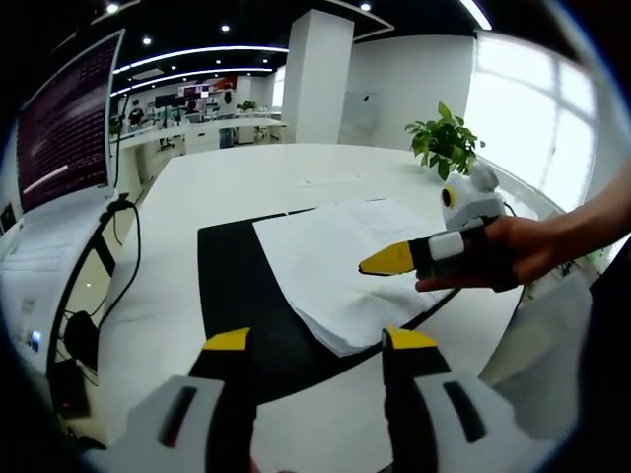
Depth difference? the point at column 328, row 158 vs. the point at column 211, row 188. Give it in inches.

14.1 inches

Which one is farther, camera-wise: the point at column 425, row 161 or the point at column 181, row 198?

The point at column 425, row 161

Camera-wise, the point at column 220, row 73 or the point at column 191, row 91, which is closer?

The point at column 191, row 91

